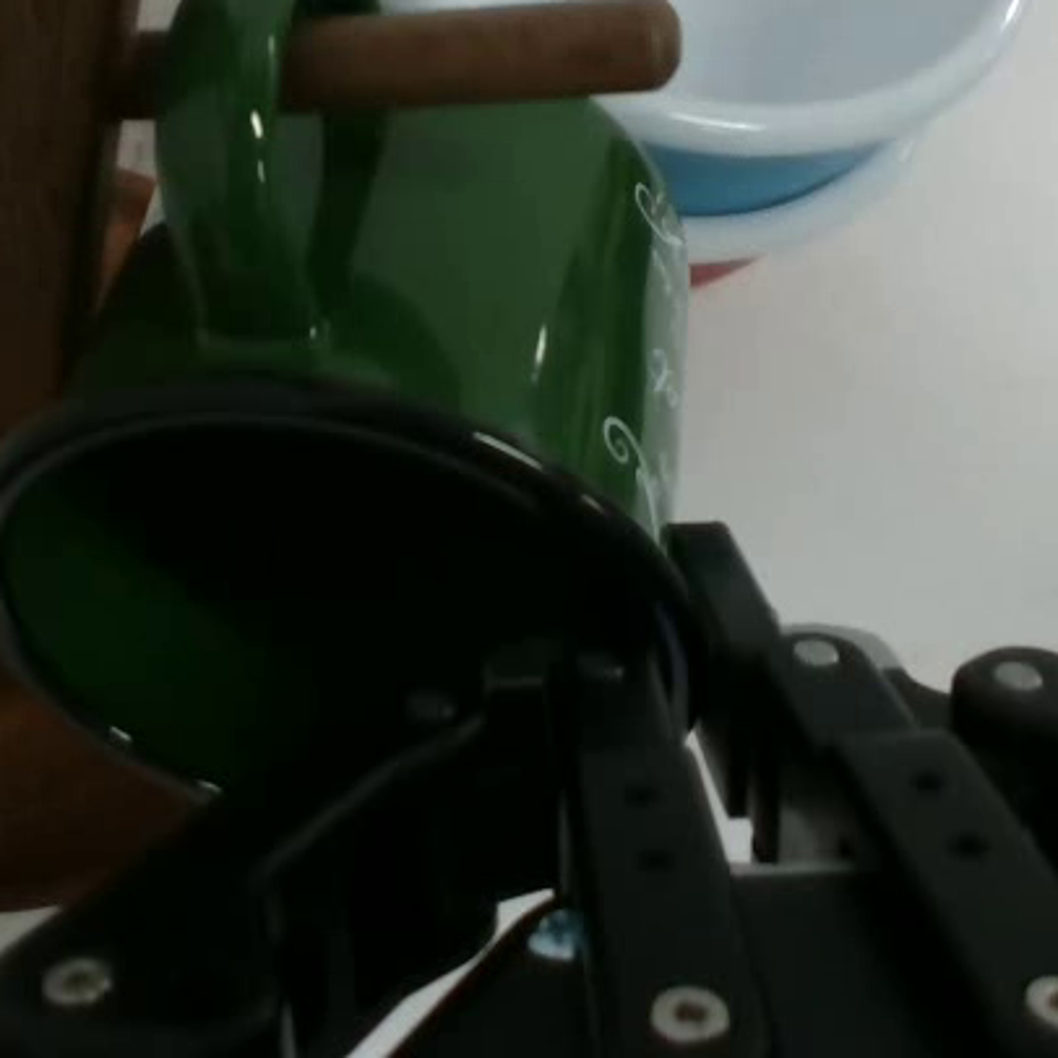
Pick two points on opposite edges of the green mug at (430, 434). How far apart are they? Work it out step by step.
Physical span: about 6.4 cm
Endpoints: (109, 297), (655, 531)
Span in pixels = sqrt((655 - 109)^2 + (531 - 297)^2) = 594 px
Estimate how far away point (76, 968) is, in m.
0.11
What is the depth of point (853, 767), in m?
0.12
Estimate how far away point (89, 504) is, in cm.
20.2
